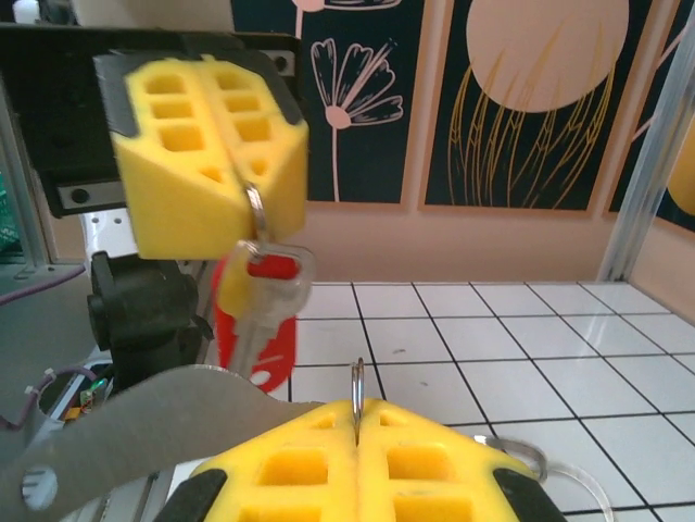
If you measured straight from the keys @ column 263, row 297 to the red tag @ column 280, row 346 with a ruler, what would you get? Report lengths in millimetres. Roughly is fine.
About 20 mm apart.

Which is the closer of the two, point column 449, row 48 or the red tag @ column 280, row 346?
Looks like the red tag @ column 280, row 346.

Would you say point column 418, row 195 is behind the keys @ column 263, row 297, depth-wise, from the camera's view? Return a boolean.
true

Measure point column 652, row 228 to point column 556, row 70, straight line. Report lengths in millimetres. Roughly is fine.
It comes to 340 mm.

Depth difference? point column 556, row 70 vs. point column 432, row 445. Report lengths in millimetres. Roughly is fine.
My estimate is 596 mm.

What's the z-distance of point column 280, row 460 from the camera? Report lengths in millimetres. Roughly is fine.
The depth is 71 mm.

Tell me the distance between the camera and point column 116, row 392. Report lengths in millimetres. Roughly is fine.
Looks like 413 mm.

